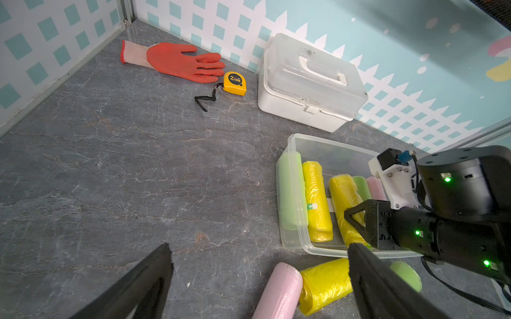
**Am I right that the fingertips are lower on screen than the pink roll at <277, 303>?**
No.

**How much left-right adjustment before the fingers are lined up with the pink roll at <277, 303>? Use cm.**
Estimate: 2.7 cm right.

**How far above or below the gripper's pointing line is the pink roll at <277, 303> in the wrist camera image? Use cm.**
Should be 19.1 cm down.

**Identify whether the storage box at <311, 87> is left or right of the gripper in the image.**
Pretty sure it's right.

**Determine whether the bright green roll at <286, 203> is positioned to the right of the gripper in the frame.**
Yes.

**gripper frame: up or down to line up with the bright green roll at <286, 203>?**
You'd move down.

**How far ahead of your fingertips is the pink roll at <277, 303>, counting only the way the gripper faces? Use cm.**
6.8 cm along the approach axis.

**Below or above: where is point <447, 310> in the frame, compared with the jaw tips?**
Point <447, 310> appears below the jaw tips in the frame.

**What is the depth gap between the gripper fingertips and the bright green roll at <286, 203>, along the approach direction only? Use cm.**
Something like 18.3 cm.

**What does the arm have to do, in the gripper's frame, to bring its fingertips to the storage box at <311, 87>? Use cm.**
The gripper should go 12.3 cm right, 3.3 cm up and 36.8 cm forward.

